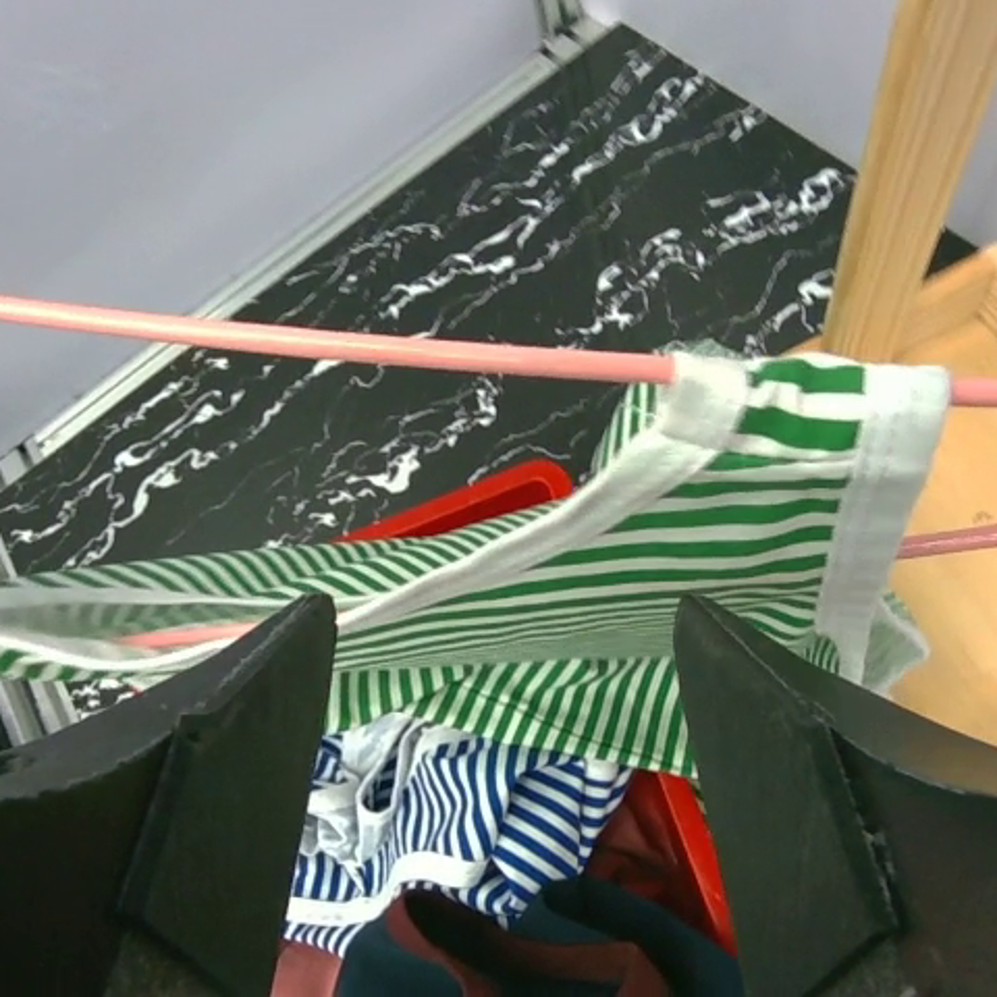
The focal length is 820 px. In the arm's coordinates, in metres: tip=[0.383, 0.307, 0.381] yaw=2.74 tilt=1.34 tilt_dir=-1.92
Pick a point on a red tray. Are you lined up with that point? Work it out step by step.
Red tray: pixel (663, 800)
Spot straight below the gripper: (640, 805)
Offset right in the image: about 0.012 m
Offset up in the image: about 0.001 m
Image right, in the arm's axes = (cos(yaw), sin(yaw)) = (cos(2.74), sin(2.74)) = (-0.920, 0.391)
Image up, in the arm's axes = (-sin(yaw), cos(yaw)) = (-0.391, -0.920)
Move = offset right * image right + offset up * image up = 0.012 * (-0.920, 0.391) + 0.001 * (-0.391, -0.920) = (-0.011, 0.004) m
Goal = tip + move = (0.383, 0.307) + (-0.011, 0.004) = (0.372, 0.311) m
Distance to move = sqrt((-0.011)^2 + 0.004^2) = 0.012 m
Lined up (within 0.02 m)? 0.012 < 0.02, so yes
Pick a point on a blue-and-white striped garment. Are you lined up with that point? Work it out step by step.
Blue-and-white striped garment: pixel (493, 821)
Spot straight below the gripper: (640, 805)
Offset right in the image: about -0.061 m
Offset up in the image: about -0.012 m
Image right, in the arm's axes = (cos(yaw), sin(yaw)) = (cos(2.74), sin(2.74)) = (-0.920, 0.391)
Image up, in the arm's axes = (-sin(yaw), cos(yaw)) = (-0.391, -0.920)
Move = offset right * image right + offset up * image up = -0.061 * (-0.920, 0.391) + (-0.012) * (-0.391, -0.920) = (0.061, -0.013) m
Goal = tip + move = (0.383, 0.307) + (0.061, -0.013) = (0.444, 0.294) m
Distance to move = sqrt(0.061^2 + (-0.013)^2) = 0.062 m
Lined up (within 0.02 m)? 0.062 >= 0.02, so no
